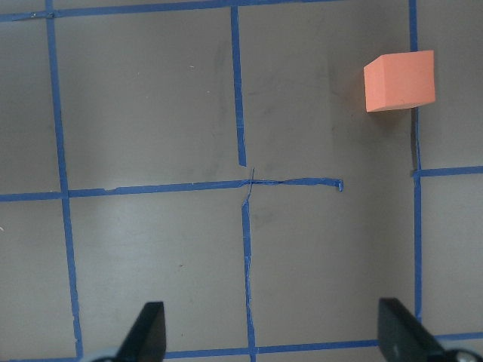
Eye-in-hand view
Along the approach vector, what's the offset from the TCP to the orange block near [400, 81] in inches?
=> 10.6 inches
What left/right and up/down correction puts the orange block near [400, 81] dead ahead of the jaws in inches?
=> right by 6.7 inches, then up by 5.9 inches
